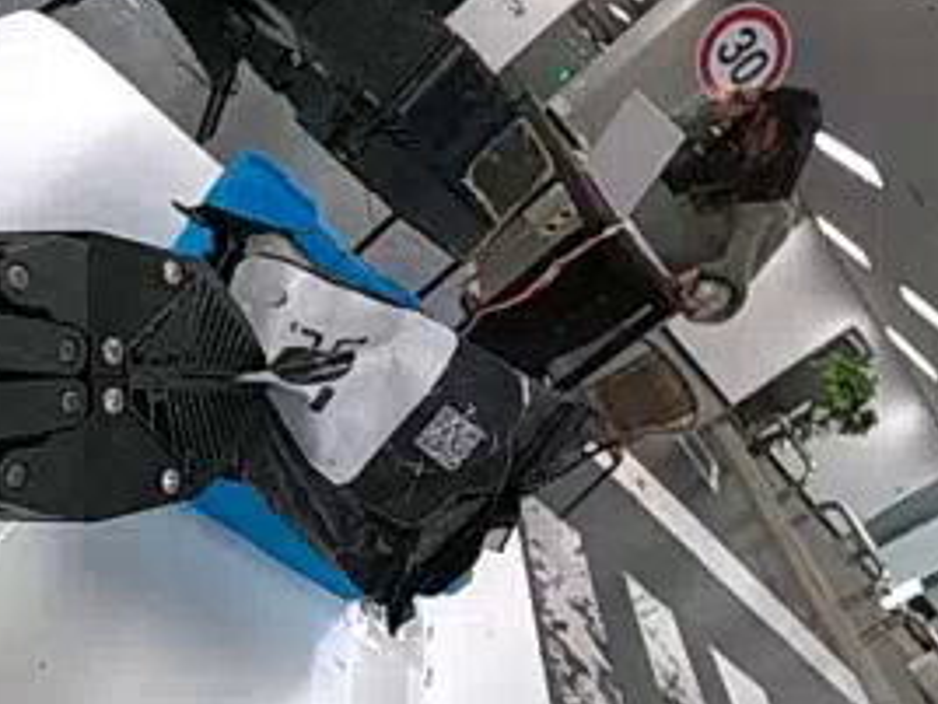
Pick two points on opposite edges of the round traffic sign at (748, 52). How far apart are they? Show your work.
Real span ≈ 41.6 cm
Edges: (698, 52), (789, 52)
Apparent span = 789 - 698 = 91 px
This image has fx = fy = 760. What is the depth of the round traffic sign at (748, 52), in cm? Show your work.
Distance from the camera = focal length × real span / apparent span = 760 × 41.6 / 91 = 347.4 cm
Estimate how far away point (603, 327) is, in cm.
205.0
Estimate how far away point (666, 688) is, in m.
2.788
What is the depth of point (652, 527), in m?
4.035
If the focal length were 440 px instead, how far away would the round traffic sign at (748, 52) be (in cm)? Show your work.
Distance from the camera = focal length × real span / apparent span = 440 × 41.6 / 91 = 201.1 cm
